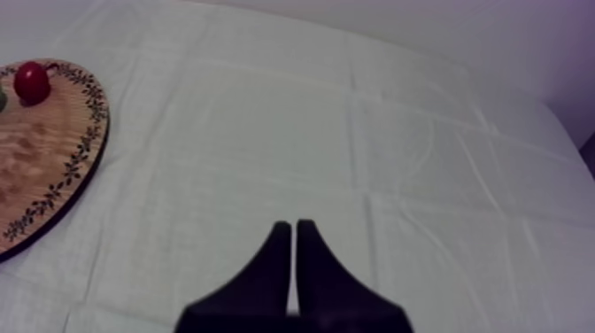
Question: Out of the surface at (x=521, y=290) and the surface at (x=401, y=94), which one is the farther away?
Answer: The surface at (x=401, y=94)

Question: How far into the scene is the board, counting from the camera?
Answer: 27.9 centimetres

